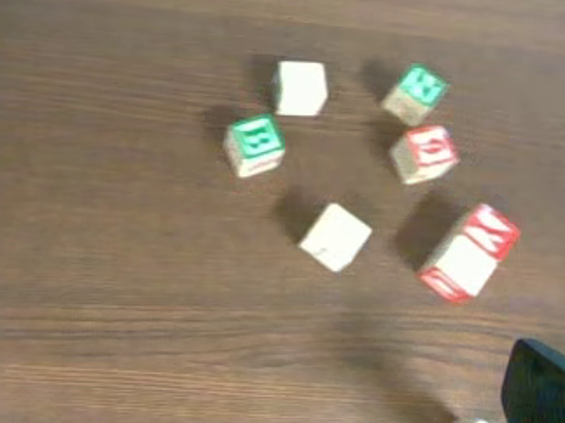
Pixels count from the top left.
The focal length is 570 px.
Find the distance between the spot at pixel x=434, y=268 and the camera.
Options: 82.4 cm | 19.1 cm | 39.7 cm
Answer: 39.7 cm
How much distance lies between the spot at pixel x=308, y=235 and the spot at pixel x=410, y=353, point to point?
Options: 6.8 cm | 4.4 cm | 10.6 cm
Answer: 10.6 cm
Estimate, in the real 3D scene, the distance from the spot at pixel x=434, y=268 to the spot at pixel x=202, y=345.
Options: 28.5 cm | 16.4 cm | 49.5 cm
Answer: 16.4 cm
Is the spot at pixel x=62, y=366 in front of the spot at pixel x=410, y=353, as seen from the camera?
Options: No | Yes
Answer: Yes
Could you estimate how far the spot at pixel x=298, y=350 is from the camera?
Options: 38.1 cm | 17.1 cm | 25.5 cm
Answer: 38.1 cm
